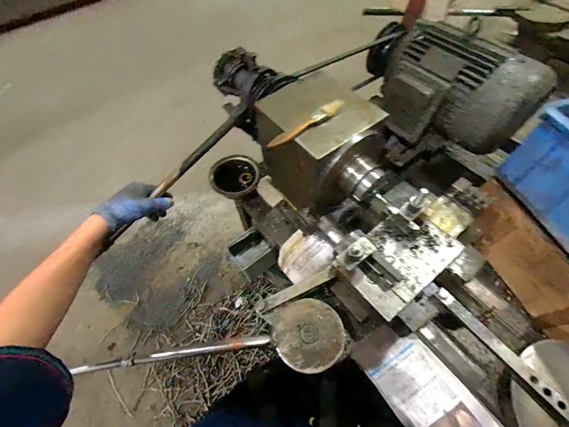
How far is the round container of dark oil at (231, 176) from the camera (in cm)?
72.7
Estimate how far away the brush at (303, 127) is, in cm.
43.9
